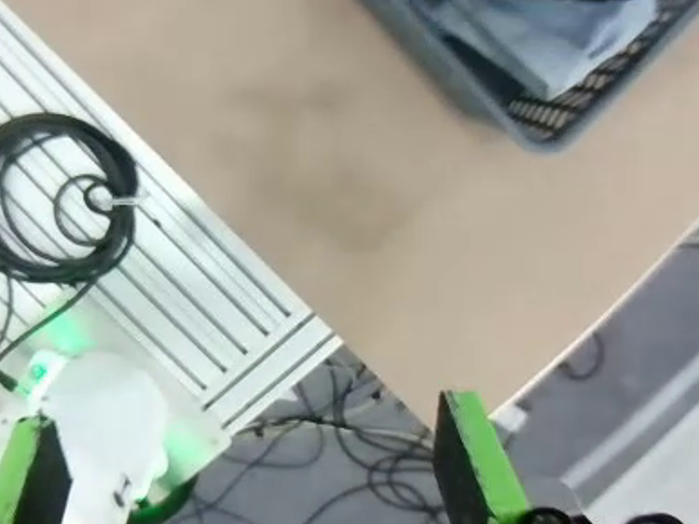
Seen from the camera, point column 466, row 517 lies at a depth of 12cm.
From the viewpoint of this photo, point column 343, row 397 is 150cm away.
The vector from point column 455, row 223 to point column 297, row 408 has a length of 107cm.
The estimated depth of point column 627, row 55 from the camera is 37cm.
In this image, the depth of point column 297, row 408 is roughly 150cm.
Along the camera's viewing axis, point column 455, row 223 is 50cm out.
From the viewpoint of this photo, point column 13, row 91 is 57cm away.
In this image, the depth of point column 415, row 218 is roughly 50cm.
